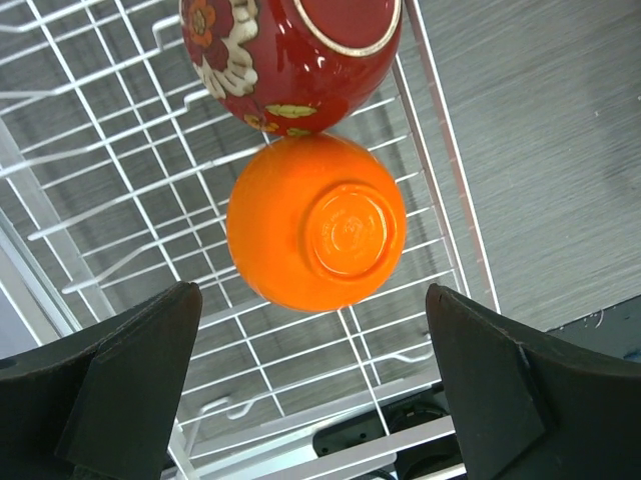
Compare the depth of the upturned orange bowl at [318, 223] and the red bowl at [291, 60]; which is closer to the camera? The red bowl, by the look of it.
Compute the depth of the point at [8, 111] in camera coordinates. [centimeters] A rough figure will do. The depth is 27 centimeters.
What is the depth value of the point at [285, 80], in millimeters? About 177 millimeters.
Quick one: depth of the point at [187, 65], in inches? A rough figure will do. Estimated at 11 inches.
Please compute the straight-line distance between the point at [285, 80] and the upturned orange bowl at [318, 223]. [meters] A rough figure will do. roughly 0.07 meters
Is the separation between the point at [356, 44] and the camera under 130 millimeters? No
